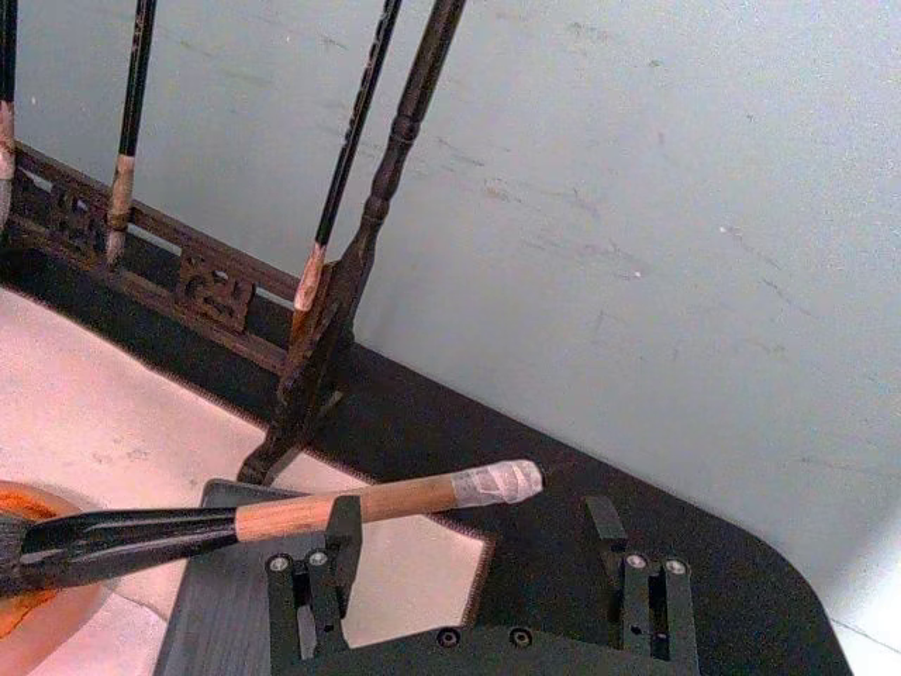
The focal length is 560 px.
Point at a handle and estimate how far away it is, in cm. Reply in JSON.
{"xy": [514, 479], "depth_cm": 21.2}
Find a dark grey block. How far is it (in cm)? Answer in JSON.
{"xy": [217, 634], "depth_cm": 19.1}
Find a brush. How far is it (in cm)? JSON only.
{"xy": [86, 548], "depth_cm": 18.9}
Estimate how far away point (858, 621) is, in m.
0.464
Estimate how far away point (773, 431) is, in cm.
42.8
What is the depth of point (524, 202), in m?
0.418
